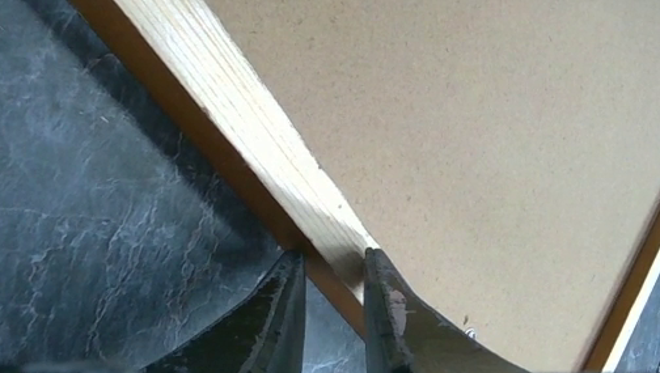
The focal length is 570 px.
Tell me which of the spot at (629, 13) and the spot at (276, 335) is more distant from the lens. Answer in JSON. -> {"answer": "spot at (629, 13)"}
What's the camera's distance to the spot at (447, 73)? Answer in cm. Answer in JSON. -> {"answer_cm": 18.1}
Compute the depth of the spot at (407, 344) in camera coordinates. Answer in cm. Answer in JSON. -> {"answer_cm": 8.3}
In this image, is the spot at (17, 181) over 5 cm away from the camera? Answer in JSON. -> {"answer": true}
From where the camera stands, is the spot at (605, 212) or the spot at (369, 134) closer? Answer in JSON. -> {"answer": "spot at (369, 134)"}
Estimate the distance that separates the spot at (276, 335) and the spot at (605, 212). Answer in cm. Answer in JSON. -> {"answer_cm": 23.7}
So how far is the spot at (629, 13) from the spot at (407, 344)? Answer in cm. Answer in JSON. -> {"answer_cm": 24.5}
